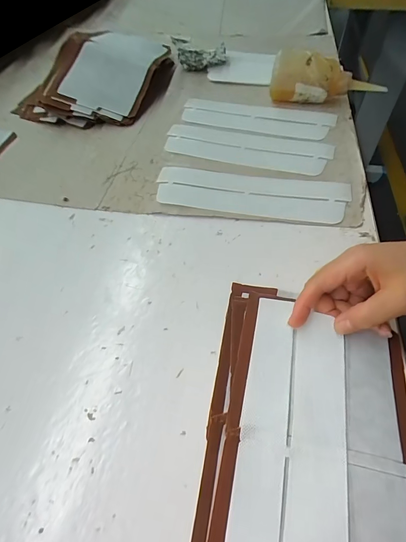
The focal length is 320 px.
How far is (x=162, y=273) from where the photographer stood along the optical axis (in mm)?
317

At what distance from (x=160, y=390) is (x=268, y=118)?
41.6 centimetres

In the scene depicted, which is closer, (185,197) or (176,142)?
(185,197)

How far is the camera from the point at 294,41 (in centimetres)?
62.0

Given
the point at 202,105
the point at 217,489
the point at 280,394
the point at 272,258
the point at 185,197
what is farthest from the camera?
the point at 202,105

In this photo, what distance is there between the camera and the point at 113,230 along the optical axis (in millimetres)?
355

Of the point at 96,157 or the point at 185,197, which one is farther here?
the point at 96,157

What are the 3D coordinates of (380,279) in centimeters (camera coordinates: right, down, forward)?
(13.2, 0.6, 24.0)

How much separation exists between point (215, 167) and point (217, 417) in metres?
0.303

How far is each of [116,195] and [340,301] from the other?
274 millimetres

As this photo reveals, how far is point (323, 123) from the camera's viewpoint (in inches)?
18.12

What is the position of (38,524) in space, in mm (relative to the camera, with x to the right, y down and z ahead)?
(-103, 160, 201)

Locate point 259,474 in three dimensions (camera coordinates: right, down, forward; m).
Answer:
(0.036, 0.131, 0.205)

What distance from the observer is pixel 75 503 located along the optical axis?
20.8cm

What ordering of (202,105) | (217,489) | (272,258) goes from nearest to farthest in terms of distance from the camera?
(217,489) → (272,258) → (202,105)

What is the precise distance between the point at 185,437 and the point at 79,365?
104 millimetres

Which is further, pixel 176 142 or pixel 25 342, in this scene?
pixel 176 142

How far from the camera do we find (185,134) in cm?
46.1

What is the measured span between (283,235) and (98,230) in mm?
201

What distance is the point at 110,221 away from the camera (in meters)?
0.365

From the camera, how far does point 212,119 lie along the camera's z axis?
19.06 inches

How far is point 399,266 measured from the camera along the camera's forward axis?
235mm

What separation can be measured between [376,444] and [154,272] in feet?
0.737
